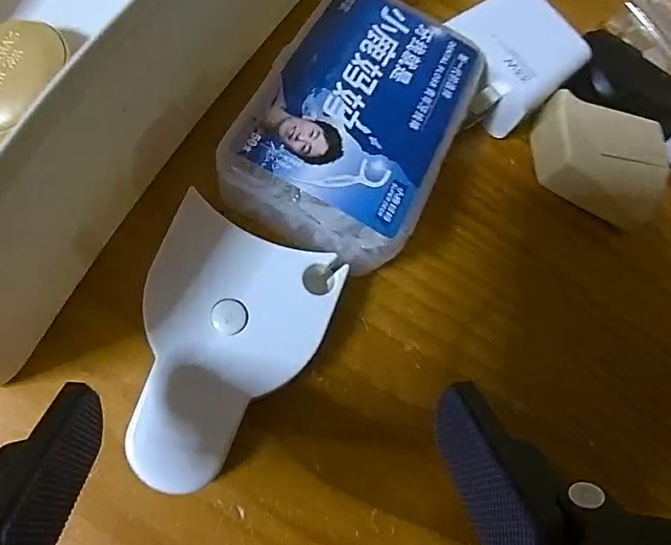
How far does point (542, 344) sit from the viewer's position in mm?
179

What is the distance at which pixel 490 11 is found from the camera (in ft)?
0.59

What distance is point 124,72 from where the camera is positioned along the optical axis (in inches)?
3.87

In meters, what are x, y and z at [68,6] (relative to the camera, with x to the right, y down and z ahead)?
(-0.107, -0.110, 0.176)

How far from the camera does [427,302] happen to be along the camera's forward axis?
0.17 metres

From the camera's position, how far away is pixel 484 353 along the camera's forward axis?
0.572ft

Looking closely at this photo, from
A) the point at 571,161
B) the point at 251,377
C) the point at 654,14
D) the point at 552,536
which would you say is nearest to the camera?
the point at 552,536

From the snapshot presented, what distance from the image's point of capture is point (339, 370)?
0.16 metres

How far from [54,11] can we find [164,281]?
0.436 feet

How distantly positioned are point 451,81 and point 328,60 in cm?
4.1

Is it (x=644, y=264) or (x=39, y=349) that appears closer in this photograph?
(x=39, y=349)

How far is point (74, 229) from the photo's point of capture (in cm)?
12.2

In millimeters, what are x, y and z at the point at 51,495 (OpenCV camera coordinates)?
(-49, 41, 78)

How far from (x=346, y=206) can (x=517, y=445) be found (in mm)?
78

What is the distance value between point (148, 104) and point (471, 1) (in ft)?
0.55

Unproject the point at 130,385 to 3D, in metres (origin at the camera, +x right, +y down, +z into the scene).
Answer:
(-0.062, 0.036, 0.150)

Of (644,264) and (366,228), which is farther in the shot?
(644,264)

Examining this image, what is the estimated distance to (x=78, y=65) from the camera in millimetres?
80

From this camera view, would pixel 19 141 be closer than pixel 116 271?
Yes

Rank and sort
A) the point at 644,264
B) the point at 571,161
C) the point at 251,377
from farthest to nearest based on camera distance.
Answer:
the point at 644,264 > the point at 571,161 > the point at 251,377

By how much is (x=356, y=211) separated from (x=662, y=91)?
0.550 feet

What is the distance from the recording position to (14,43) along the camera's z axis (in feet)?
0.49

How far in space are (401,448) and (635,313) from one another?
11.3 cm
